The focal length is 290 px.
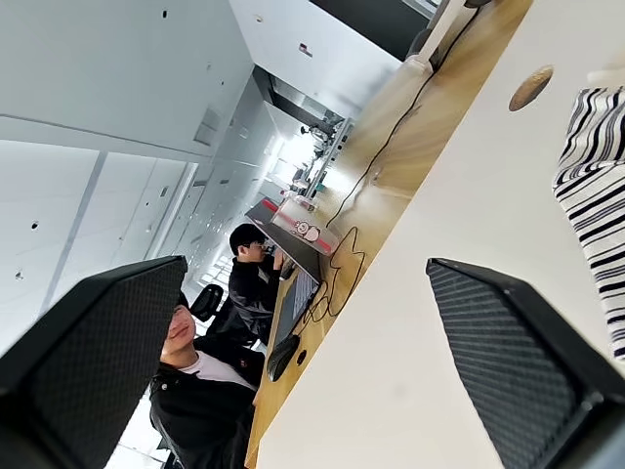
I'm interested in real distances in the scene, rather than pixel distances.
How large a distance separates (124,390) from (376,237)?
0.492 meters

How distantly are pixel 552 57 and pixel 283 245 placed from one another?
21.13 inches

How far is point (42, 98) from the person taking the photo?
1.905 meters

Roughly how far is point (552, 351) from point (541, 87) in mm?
352

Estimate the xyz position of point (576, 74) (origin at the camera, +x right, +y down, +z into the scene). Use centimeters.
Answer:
(22.7, -15.2, 25.2)

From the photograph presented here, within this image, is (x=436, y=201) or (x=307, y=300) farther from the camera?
(x=307, y=300)

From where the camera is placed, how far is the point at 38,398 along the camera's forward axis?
45 millimetres

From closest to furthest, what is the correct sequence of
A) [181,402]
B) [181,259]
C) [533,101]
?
[181,259] < [533,101] < [181,402]

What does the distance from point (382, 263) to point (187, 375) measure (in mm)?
807

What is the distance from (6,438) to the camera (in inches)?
1.62

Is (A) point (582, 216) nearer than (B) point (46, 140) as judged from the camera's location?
Yes

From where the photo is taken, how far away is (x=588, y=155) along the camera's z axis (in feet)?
0.673

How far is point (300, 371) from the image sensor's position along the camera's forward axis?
553 mm

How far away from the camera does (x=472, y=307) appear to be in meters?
0.073

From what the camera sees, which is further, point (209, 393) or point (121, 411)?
point (209, 393)

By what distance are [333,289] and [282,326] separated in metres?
0.319

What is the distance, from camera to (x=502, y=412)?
0.205 feet

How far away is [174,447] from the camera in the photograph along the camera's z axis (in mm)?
823

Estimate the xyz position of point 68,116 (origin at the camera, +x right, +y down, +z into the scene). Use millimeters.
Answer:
(-1797, -981, 2159)

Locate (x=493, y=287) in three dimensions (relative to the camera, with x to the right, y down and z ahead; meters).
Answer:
(0.039, 0.008, 0.064)

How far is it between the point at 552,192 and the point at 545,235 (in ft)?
0.124

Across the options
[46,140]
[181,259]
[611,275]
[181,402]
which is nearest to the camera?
[181,259]

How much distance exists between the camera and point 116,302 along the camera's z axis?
64 mm
